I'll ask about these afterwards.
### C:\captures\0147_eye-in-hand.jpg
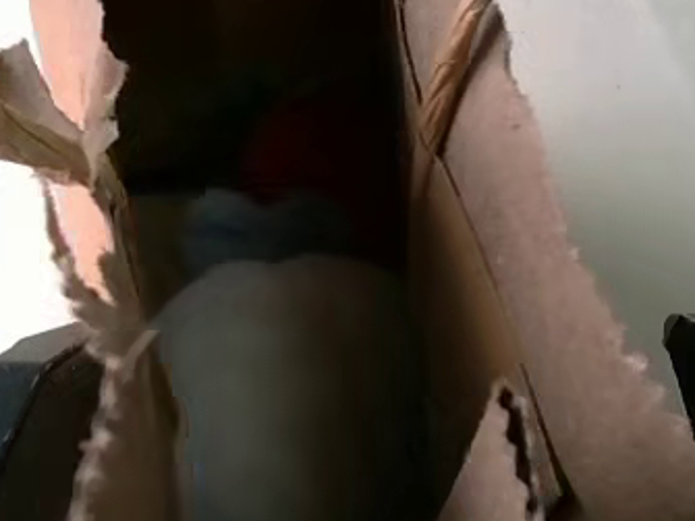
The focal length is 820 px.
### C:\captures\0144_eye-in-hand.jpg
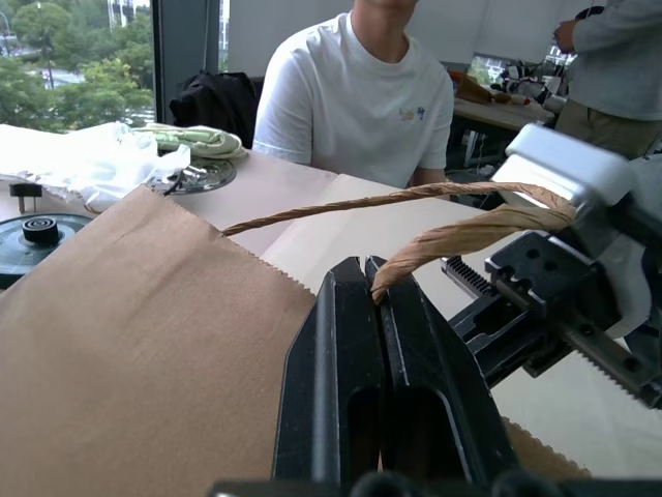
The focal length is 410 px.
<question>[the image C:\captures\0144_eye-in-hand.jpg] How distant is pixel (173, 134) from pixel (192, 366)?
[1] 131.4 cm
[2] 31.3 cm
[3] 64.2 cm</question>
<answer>3</answer>
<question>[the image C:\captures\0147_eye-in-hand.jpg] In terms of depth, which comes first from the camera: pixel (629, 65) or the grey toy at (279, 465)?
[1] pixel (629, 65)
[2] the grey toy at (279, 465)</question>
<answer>2</answer>
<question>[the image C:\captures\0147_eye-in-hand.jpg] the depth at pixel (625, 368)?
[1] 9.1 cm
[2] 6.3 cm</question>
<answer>2</answer>
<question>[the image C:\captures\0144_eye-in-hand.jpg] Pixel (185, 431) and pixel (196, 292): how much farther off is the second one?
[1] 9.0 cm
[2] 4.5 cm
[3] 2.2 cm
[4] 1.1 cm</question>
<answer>3</answer>
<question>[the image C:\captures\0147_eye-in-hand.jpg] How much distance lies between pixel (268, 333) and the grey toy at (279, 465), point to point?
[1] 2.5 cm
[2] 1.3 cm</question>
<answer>1</answer>
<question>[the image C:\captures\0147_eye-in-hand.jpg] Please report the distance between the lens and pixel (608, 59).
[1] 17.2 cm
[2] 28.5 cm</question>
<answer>2</answer>
